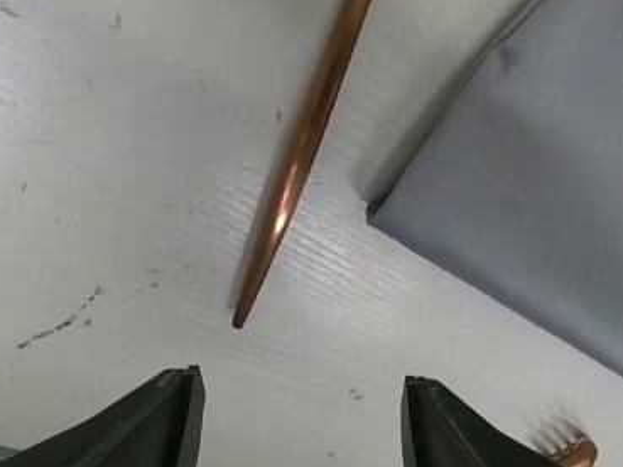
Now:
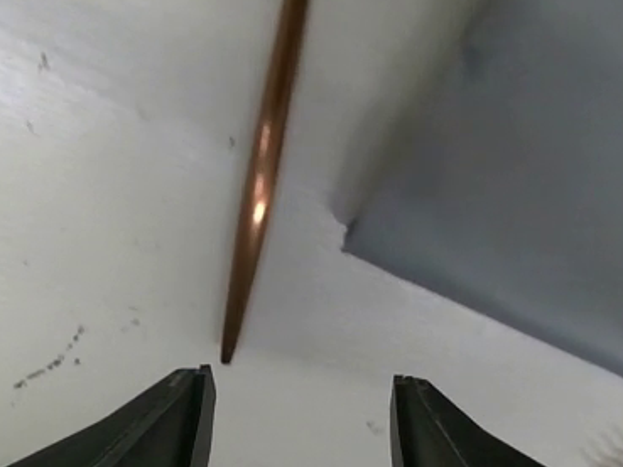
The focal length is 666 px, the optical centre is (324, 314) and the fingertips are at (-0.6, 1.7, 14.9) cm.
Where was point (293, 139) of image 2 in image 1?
[333, 121]
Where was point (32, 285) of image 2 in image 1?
[58, 243]
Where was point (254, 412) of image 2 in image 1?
[250, 377]
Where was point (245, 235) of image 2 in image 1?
[277, 205]
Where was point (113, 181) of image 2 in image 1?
[161, 144]
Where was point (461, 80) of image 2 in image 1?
[497, 74]
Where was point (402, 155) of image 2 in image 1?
[434, 140]
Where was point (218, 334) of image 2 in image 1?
[233, 301]
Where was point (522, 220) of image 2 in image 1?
[522, 206]
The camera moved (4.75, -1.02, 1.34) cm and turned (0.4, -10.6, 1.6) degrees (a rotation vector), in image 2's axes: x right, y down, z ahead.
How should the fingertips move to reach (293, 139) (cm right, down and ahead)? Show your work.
In image 1: (333, 121)
Lens distortion: small
With the camera's turn undone = (333, 121) rotated by (-0.4, 10.6, -1.6) degrees = (452, 120)
Shift in x = 452 - 293 = 159 px
Pixels from centre = 452 - 324 = 128 px
Depth = (focal length × move right - pixels from centre × move ahead) / shift = (666 × 4.75 - 128 × 1.34) / 159 = (3163.5 - 171.52) / 159 = 2991.98 / 159 = 18.8 cm
Right of the camera = (x - centre x) × depth / focal length = (293 - 324) × 18.8 / 666 = -0.9 cm
Down from the camera = (y - centre y) × depth / focal length = (139 - 314) × 18.8 / 666 = -4.9 cm
From the fingertips = (right, down, depth) - fingertips = (-0.9, -4.9, 18.8) - (-0.6, 1.7, 14.9) = (-0.3, -6.6, 3.9) cm
Between the fingers? no
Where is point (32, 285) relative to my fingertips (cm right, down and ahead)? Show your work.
In image 1: (58, 243)
Lens distortion: small
With the camera's turn undone = (58, 243) rotated by (-0.4, 10.6, -1.6) degrees = (191, 257)
Shift in x = 191 - 32 = 159 px
Pixels from centre = 191 - 324 = -133 px
Depth = (focal length × move right - pixels from centre × move ahead) / shift = (666 × 4.75 - (-133) × 1.34) / 159 = (3163.5 - (-178.22)) / 159 = 3341.72 / 159 = 21.0 cm
Right of the camera = (x - centre x) × depth / focal length = (32 - 324) × 21.0 / 666 = -9.2 cm
Down from the camera = (y - centre y) × depth / focal length = (285 - 314) × 21.0 / 666 = -0.9 cm
From the fingertips = (right, down, depth) - fingertips = (-9.2, -0.9, 21.0) - (-0.6, 1.7, 14.9) = (-8.6, -2.6, 6.1) cm
Between the fingers? no
